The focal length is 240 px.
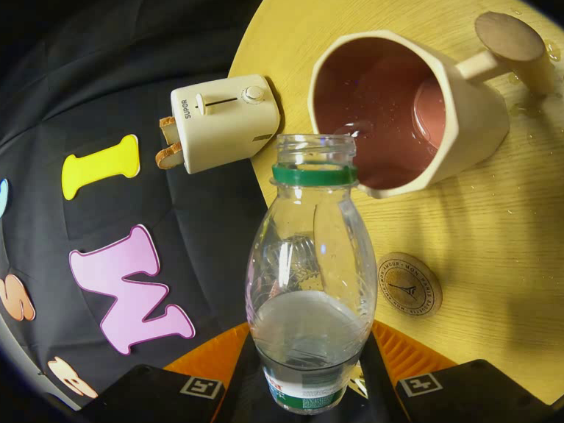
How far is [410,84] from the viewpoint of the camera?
0.413 ft

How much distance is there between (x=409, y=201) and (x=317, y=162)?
0.528ft

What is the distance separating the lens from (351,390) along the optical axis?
577 millimetres

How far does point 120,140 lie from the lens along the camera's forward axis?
24.82 inches

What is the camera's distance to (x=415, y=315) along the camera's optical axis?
239mm

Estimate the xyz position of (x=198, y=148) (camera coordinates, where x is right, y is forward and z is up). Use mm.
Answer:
(-126, 331, 107)

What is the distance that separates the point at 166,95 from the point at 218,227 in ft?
2.007

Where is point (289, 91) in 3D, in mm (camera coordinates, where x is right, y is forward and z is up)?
(5, 322, 207)

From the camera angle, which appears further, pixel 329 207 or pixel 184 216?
pixel 184 216

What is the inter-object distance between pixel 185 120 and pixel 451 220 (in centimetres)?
34.2

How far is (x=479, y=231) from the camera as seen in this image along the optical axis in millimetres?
141

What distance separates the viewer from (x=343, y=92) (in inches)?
4.48

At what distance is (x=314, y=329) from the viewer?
0.088 m

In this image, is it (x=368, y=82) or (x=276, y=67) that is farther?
(x=276, y=67)

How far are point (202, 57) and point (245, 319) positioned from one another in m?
1.045

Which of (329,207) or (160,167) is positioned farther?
(160,167)

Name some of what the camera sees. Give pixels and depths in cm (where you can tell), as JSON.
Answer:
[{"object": "round coaster", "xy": [409, 284], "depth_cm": 23.2}, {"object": "wooden table", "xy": [557, 245]}, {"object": "clear plastic bottle", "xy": [309, 274]}]

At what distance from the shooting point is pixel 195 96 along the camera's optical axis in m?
0.300
